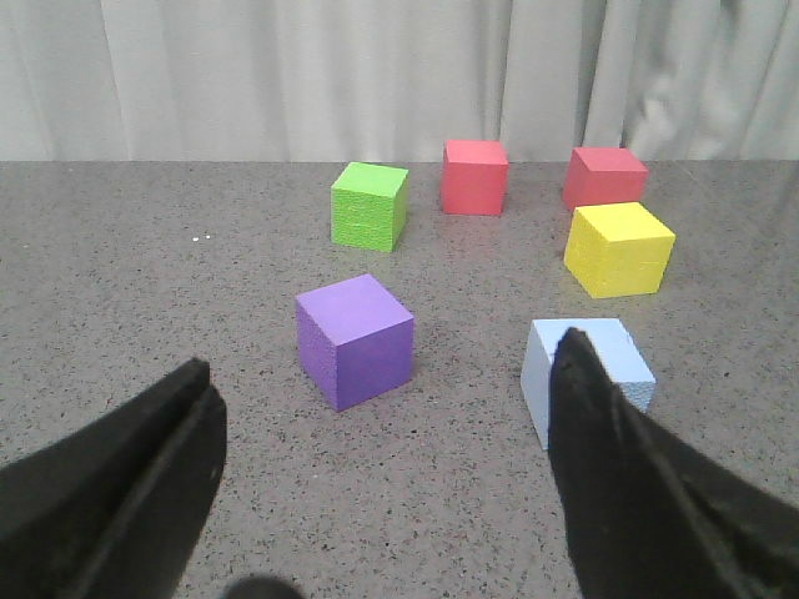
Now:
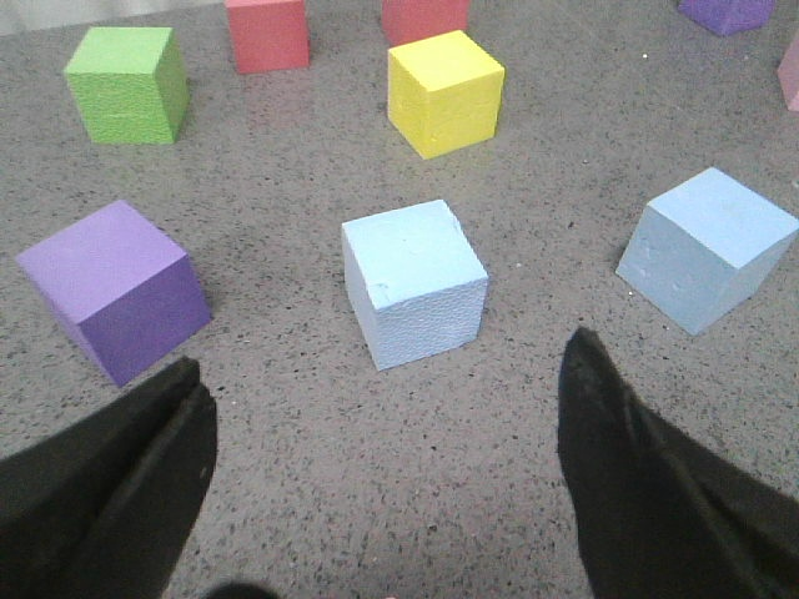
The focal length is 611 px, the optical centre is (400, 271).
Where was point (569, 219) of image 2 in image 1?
[725, 369]
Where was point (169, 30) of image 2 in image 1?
[406, 171]
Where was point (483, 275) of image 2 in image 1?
[652, 379]
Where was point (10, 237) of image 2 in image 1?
[268, 294]
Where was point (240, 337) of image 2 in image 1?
[431, 398]
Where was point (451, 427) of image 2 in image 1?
hidden
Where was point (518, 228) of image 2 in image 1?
[676, 367]
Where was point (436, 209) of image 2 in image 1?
[611, 324]
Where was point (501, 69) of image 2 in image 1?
[672, 235]
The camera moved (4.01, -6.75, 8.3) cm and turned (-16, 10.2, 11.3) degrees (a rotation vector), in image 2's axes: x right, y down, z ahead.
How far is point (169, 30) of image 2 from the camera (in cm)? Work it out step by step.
Same point in image 1: (406, 171)
Lens distortion: small
Corrected for the turn = (406, 171) rotated by (16, -10.2, -11.3) degrees = (251, -8)
Parallax in x = 251 − 169 = 82 px
Pixels from centre = 251 − 400 = -149 px
Depth = (focal length × move right − pixels from centre × move ahead) / parallax = (611 × 4.01 − (-149) × 8.3) / 82 = (2450.11 − (-1236.7)) / 82 = 3686.81 / 82 = 45.0 cm
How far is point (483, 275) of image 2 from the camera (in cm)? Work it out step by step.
Same point in image 1: (652, 379)
Lens distortion: small
Corrected for the turn = (652, 379) rotated by (16, -10.2, -11.3) degrees = (531, 168)
Parallax in y = 168 − 275 = -107 px
Pixels from centre = 168 − 271 = -103 px
Depth = (focal length × move down − pixels from centre × move ahead) / parallax = (611 × (-6.75) − (-103) × 8.3) / (-107) = (-4124.25 − (-854.9)) / (-107) = -3269.35 / (-107) = 30.6 cm
